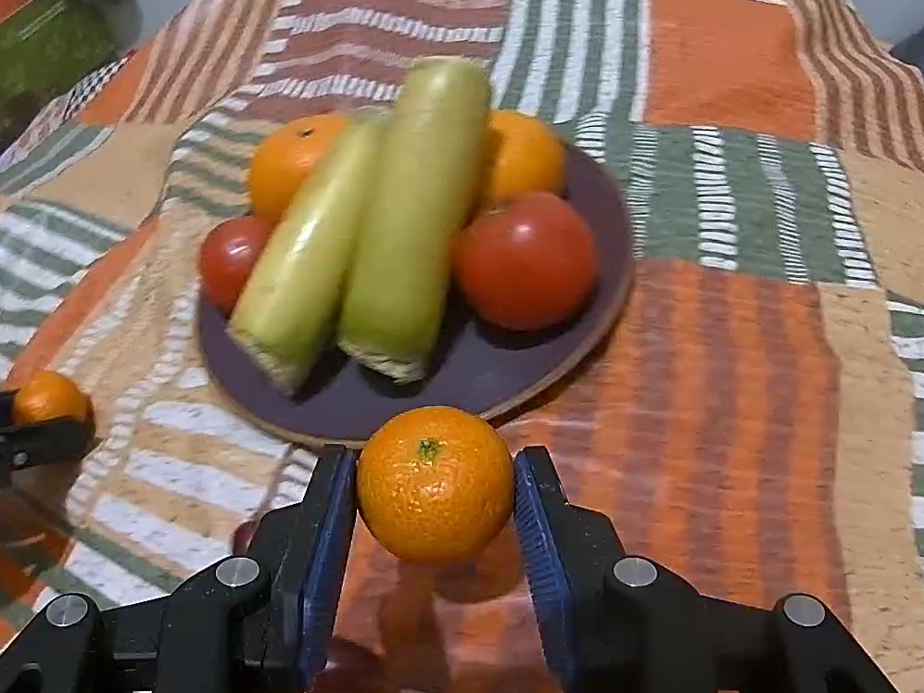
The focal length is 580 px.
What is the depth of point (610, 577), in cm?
7.2
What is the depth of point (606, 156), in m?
0.27
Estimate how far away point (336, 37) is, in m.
0.39
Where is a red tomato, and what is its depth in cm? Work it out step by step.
Location: (525, 261)
Endpoints: (466, 297), (591, 232)
Size in pixels = √((591 − 466)² + (297 − 232)²) = 141 px
Physical size ≈ 4.8 cm
Distance from the camera = focal length × physical size ÷ size in pixels = 580 × 4.8 ÷ 141 = 19.7 cm
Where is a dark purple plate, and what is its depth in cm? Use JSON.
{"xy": [484, 370], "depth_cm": 19.9}
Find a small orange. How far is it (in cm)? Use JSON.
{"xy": [433, 471], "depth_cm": 11.1}
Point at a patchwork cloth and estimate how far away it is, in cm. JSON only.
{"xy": [829, 396], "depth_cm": 16.4}
